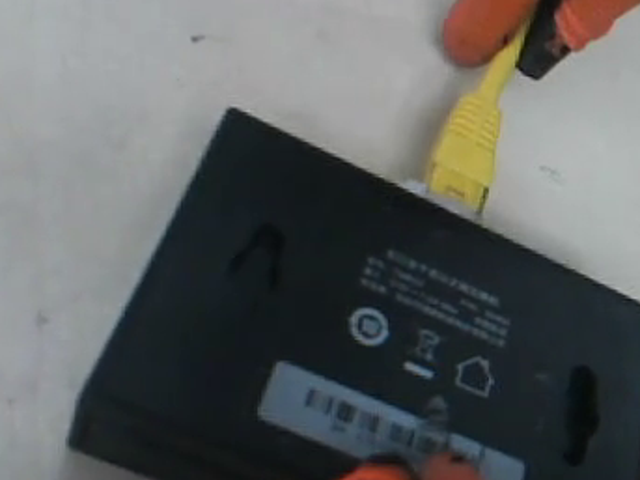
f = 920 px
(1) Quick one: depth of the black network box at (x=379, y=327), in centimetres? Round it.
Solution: 13 cm.
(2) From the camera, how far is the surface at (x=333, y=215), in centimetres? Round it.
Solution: 14 cm.
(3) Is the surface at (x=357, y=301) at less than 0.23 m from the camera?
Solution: Yep.
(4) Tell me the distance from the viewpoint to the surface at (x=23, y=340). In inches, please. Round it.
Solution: 6 in.
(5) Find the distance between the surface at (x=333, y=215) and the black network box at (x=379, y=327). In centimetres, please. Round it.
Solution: 2 cm.
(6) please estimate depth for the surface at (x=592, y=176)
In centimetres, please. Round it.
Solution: 19 cm.
